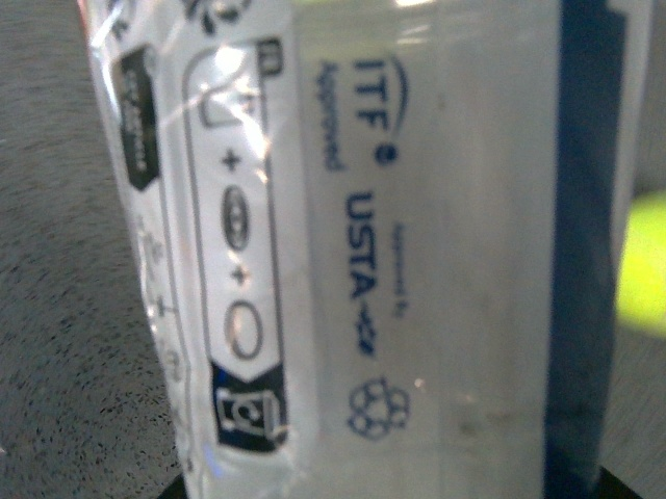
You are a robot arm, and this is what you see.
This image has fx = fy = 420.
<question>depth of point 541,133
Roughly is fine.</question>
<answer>67 millimetres.</answer>
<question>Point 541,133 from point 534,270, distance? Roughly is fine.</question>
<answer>They're about 23 millimetres apart.</answer>
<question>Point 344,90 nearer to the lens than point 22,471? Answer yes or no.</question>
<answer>Yes.</answer>
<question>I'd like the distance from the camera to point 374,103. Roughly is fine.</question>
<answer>About 61 millimetres.</answer>
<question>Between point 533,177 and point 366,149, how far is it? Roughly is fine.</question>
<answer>Approximately 28 millimetres.</answer>
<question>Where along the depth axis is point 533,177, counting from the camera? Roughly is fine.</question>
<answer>About 67 millimetres from the camera.</answer>
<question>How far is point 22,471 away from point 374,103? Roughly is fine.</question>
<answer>I'd say 231 millimetres.</answer>
